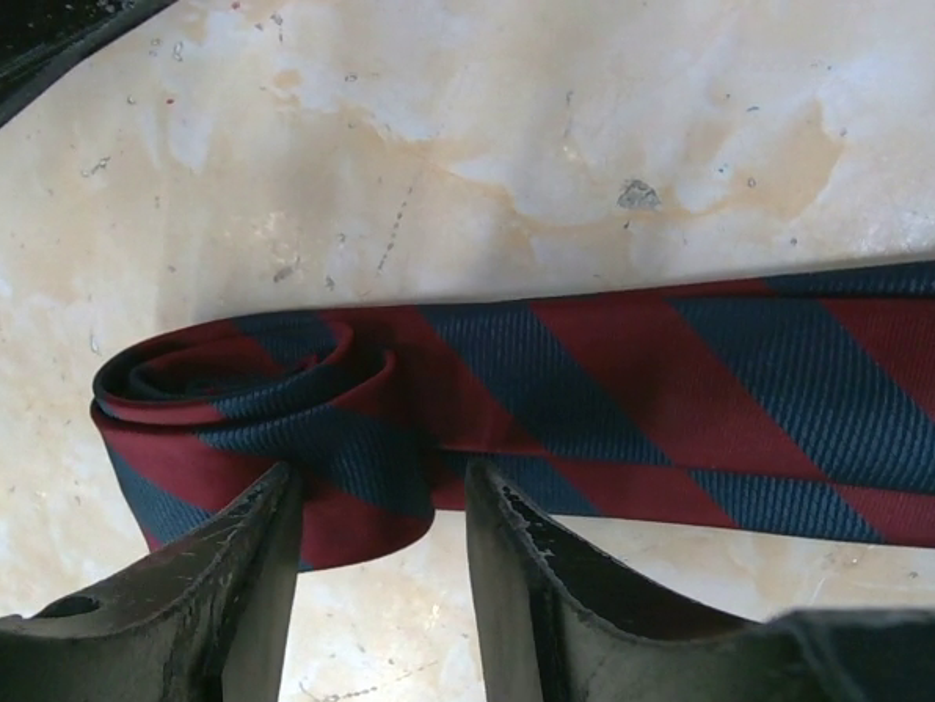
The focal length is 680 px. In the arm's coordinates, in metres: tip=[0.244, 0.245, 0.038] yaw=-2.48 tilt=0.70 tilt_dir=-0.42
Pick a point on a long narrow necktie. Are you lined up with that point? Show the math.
Long narrow necktie: pixel (824, 404)
Spot straight below the gripper: (384, 474)
Error right in the picture ≈ 0.083 m
Error up in the picture ≈ 0.022 m
Picture right, in the arm's axes = (cos(yaw), sin(yaw)) = (cos(-2.48), sin(-2.48)) = (-0.789, -0.614)
Picture up, in the arm's axes = (-sin(yaw), cos(yaw)) = (0.614, -0.789)
Move = error right · picture right + error up · picture up = 0.083 · (-0.789, -0.614) + 0.022 · (0.614, -0.789) = (-0.052, -0.068) m
Goal = tip + move = (0.244, 0.245) + (-0.052, -0.068) = (0.192, 0.177) m
Distance to move = √((-0.052)² + (-0.068)²) = 0.086 m
Lined up (within 0.02 m)? 0.086 ≥ 0.02, so no
